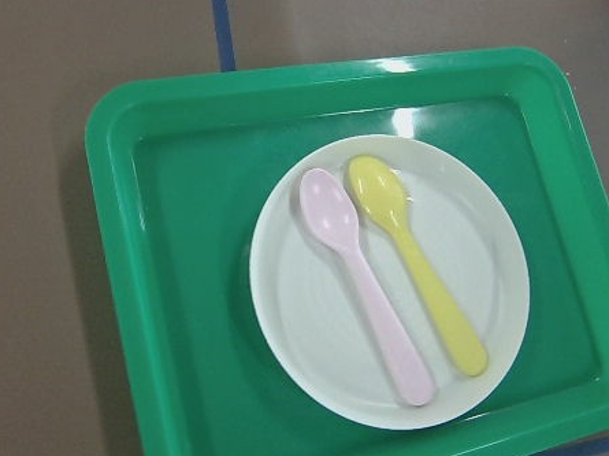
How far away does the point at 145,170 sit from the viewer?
39.9cm

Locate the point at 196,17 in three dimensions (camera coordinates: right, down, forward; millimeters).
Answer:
(-69, -136, 438)

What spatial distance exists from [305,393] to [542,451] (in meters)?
0.142

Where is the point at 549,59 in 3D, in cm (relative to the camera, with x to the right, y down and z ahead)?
(16.8, -11.6, 44.5)

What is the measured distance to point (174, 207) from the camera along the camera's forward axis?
0.398 m

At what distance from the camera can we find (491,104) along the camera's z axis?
1.493 feet

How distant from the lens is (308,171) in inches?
15.84

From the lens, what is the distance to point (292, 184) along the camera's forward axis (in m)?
0.400

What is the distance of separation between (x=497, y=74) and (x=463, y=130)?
4.4 centimetres

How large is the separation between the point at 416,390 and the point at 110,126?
0.740 feet

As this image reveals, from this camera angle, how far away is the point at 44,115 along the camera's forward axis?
1.329 ft

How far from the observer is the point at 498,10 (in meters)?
0.479

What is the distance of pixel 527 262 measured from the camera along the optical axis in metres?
0.432

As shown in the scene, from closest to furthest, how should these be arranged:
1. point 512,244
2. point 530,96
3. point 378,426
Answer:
point 378,426, point 512,244, point 530,96

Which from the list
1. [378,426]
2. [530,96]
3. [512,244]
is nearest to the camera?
[378,426]

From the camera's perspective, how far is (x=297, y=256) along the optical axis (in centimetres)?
39.6

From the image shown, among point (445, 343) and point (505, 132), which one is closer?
point (445, 343)

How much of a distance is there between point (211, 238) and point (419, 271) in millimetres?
125

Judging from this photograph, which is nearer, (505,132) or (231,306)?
(231,306)

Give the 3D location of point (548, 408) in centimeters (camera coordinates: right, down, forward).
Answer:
(14.9, 11.1, 39.8)

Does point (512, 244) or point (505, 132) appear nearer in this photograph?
point (512, 244)

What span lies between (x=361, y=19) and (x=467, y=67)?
0.080 metres

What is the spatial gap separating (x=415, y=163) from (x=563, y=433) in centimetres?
18.6
